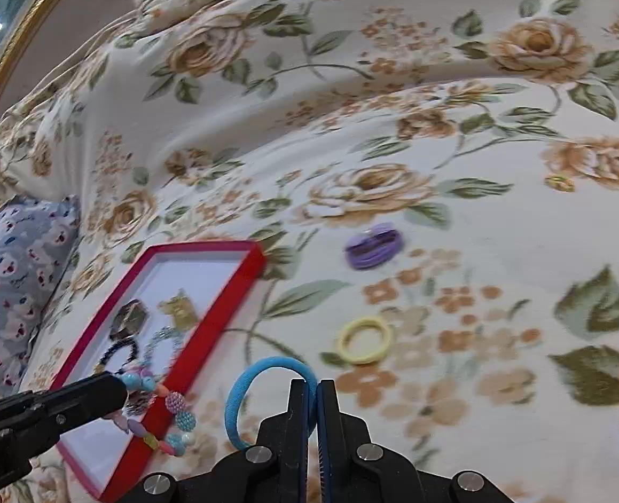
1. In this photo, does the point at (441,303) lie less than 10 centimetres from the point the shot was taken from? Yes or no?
no
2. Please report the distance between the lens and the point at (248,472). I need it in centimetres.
6.4
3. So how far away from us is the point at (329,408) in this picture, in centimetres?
9.5
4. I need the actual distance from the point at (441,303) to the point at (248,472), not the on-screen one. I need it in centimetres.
18.1
